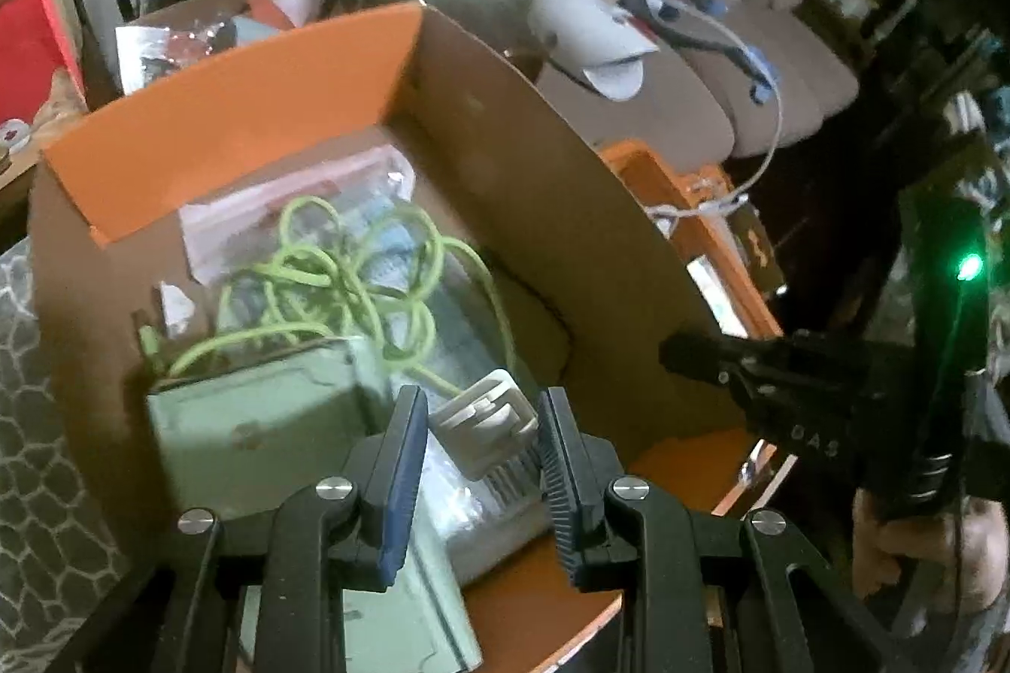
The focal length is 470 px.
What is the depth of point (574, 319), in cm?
27.2
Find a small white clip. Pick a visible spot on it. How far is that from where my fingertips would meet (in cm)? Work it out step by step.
Where the fingertips would meet: at (480, 406), depth ≈ 13.1 cm
Small white clip: at (490, 422), depth ≈ 12.8 cm
Ahead = object depth - fingertip depth = 12.8 - 13.1 = -0.3 cm
Right of the fingertips ≈ 0.3 cm
Down from the fingertips ≈ 0.4 cm
Straight-line distance = sqrt(ahead^2 + right^2 + down^2) = sqrt((-0.3)^2 + 0.3^2 + 0.4^2) = 0.6 cm
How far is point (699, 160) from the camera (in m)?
0.78
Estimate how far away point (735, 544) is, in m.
0.07
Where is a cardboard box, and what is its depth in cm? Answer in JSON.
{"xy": [507, 177], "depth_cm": 27.4}
